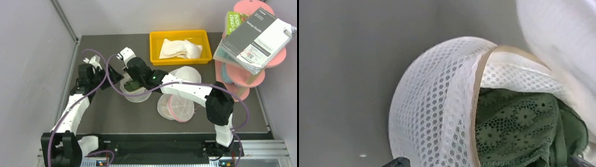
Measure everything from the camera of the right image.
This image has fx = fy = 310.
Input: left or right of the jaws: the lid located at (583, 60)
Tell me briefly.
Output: Going by the photo, right.
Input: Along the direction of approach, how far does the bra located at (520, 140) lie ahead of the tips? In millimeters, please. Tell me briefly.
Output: Close to 48 millimetres.
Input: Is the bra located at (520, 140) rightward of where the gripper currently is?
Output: Yes
